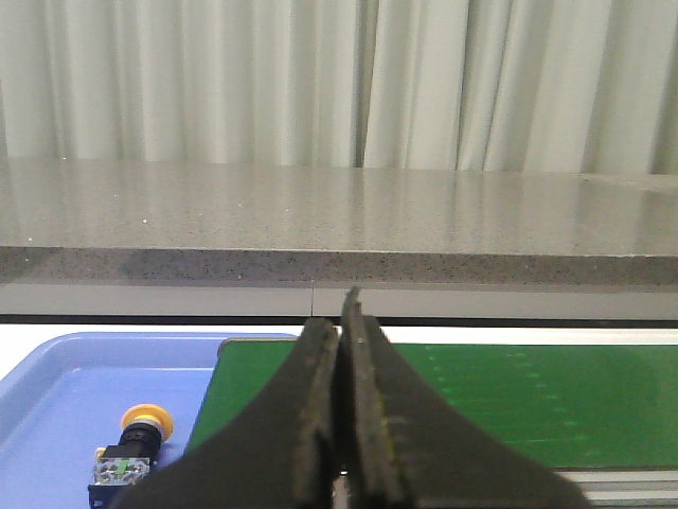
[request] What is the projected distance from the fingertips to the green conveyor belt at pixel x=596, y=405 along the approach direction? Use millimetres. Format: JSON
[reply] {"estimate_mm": 201}
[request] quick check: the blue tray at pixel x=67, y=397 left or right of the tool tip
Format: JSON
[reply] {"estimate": "left"}
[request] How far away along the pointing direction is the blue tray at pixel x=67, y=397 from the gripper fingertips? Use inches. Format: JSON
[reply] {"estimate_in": 11.4}
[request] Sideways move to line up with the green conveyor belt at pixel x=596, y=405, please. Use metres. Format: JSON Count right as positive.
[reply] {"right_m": 0.182}
